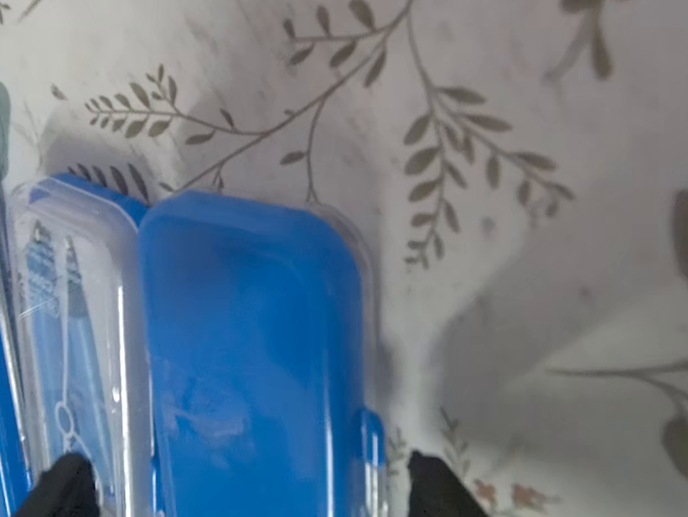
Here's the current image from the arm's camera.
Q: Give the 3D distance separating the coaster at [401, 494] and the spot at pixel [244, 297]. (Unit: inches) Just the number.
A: Not visible
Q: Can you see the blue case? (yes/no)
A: Yes
